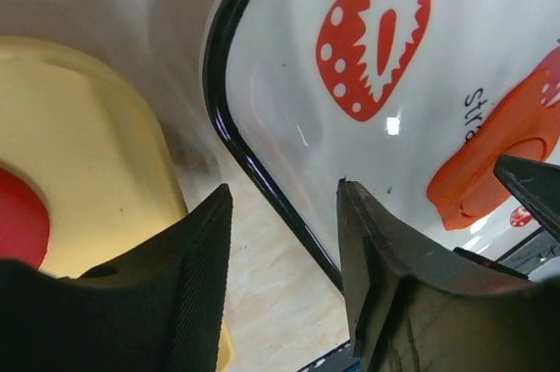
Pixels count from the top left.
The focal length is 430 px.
Starting from the centre of the picture, which direction leads toward the yellow board seen at (10, 100), right or left?
a. right
b. left
=> b
Would the test x > width / 2 evaluate to true for the yellow board seen at (10, 100)?
a. yes
b. no
=> b
